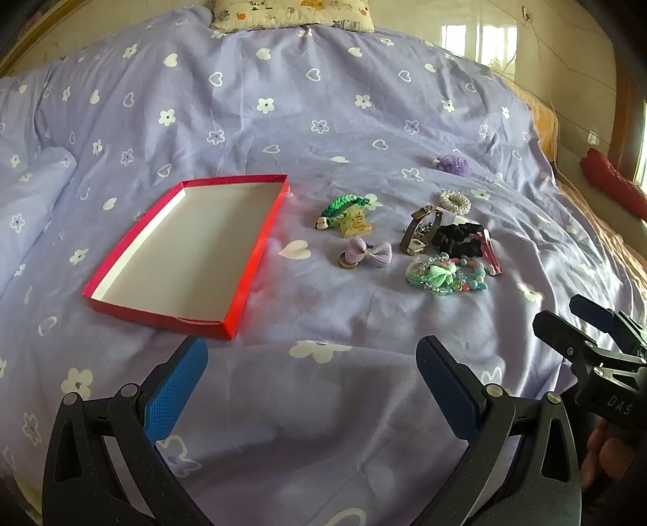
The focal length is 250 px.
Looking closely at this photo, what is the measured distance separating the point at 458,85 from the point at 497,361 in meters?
0.76

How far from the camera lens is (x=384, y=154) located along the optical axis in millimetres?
487

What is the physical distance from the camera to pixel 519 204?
0.36 meters

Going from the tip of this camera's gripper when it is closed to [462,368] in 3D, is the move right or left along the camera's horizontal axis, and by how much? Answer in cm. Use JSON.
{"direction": "right", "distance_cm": 5.6}

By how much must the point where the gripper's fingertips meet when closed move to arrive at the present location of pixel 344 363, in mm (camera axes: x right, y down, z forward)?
(21, 27, 19)

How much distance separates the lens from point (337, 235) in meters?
0.31

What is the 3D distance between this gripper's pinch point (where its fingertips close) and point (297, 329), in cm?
7.8

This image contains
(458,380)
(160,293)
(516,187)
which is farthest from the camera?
(516,187)

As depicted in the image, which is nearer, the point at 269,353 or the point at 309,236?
the point at 269,353

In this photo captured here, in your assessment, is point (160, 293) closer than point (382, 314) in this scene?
No

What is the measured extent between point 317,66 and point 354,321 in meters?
0.61

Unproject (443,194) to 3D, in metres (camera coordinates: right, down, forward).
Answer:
(0.215, -0.118, 0.357)

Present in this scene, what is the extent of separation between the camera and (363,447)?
0.11 meters

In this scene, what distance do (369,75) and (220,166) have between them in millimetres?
437

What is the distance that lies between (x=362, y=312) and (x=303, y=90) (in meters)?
0.56

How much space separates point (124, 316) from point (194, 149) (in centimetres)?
41.6

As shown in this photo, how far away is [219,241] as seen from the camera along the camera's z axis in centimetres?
30.7

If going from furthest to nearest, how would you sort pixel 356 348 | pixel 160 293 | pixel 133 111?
pixel 133 111
pixel 160 293
pixel 356 348

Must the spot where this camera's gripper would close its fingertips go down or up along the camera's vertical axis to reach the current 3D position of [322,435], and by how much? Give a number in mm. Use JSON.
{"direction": "down", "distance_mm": 62}

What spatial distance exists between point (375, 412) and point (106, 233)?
0.47 metres

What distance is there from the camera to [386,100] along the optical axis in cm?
51.4

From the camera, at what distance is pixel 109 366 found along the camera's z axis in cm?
16.7

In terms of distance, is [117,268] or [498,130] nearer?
[117,268]

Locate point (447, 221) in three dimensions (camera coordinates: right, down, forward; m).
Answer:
(0.195, -0.065, 0.317)

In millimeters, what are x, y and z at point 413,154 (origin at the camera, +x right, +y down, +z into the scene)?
(231, -254, 496)

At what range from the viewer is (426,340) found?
9.7cm

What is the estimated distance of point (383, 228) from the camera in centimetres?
31.1
